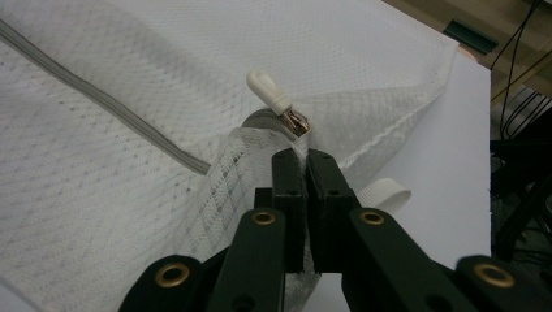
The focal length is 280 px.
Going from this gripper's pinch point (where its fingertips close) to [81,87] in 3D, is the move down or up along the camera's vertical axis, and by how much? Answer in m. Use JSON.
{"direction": "up", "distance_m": 0.048}

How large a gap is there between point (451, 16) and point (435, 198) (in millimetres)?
1388

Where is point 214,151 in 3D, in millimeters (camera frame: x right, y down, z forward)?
(-37, -3, 170)

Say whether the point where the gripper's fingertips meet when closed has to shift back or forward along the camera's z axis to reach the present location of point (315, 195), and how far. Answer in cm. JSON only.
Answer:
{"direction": "back", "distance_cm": 3.3}

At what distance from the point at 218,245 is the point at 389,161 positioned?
0.15 metres

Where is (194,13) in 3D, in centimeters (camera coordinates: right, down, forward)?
(-7.3, -12.8, 25.3)

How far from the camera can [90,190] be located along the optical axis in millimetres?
135

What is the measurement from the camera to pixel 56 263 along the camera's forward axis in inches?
4.46

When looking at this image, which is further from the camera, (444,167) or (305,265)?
(444,167)

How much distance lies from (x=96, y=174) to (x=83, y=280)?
0.166 ft

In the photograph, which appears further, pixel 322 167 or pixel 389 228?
pixel 322 167

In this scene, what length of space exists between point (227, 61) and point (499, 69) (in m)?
1.44

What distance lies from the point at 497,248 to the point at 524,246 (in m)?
0.23

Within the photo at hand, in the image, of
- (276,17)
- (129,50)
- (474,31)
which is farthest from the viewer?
(474,31)

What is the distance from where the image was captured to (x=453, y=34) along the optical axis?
1254 mm

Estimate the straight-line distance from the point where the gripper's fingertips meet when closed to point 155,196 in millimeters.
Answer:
76

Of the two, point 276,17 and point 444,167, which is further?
point 276,17

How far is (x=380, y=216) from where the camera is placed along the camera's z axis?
0.227ft

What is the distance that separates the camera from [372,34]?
33.6cm

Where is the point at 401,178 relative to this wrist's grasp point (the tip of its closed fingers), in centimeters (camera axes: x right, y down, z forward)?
(8.1, 1.0, 8.9)

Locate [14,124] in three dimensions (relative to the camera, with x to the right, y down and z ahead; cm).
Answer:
(-13.3, -1.6, 14.4)

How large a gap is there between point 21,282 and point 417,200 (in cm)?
21.2

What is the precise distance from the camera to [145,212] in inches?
5.32

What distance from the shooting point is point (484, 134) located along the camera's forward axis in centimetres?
27.4

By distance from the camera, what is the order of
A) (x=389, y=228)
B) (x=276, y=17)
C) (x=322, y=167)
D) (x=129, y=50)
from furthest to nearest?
1. (x=276, y=17)
2. (x=129, y=50)
3. (x=322, y=167)
4. (x=389, y=228)

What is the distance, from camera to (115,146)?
0.500 feet

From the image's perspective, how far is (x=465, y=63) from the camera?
0.37m
